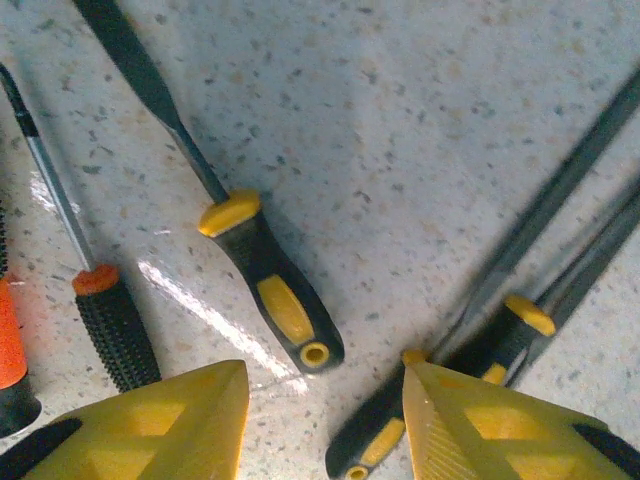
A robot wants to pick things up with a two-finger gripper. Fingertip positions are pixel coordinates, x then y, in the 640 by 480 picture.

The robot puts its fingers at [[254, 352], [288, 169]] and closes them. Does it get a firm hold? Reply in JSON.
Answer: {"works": false, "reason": "slips"}

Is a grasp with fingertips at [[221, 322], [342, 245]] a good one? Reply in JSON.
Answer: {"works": true}

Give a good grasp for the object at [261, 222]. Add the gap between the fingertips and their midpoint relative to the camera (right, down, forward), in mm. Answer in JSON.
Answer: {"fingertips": [[215, 300], [333, 239]], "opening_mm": 38, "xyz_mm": [-13, 9, 111]}

